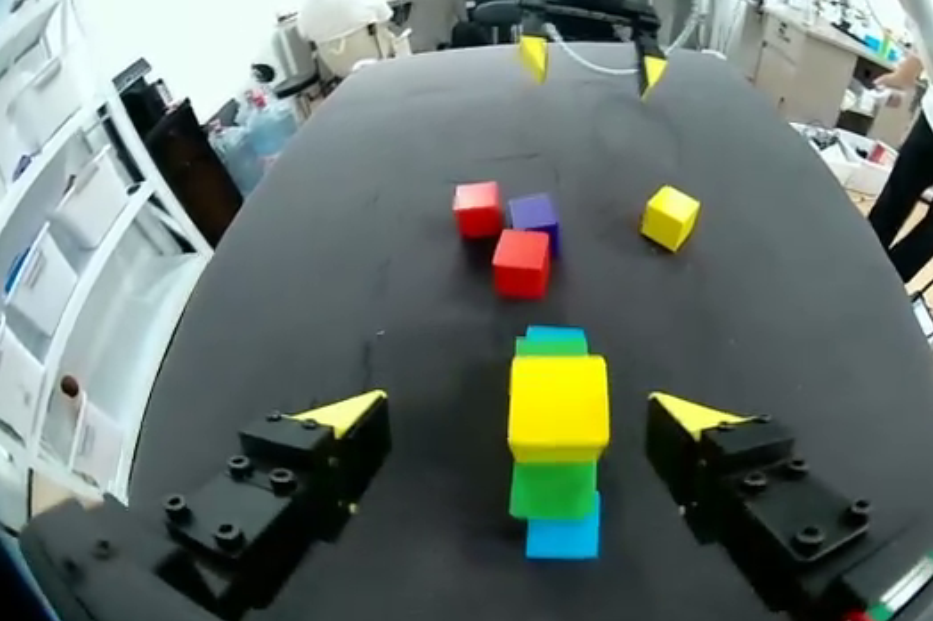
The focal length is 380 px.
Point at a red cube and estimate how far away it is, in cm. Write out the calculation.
Position in the image: (520, 262)
Edges: (520, 232), (520, 298)
Size in pixels = 298 - 232 = 66 px
Physical size ≈ 4.2 cm
Depth = focal length · physical size / size in pixels = 380 · 4.2 / 66 = 24.2 cm
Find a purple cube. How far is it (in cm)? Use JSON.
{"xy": [531, 212], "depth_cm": 25.1}
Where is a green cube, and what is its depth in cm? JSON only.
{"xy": [547, 491], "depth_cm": 11.5}
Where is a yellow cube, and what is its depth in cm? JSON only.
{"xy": [559, 394], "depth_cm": 11.1}
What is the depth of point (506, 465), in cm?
17.5
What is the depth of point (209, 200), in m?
1.265
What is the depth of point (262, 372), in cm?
21.2
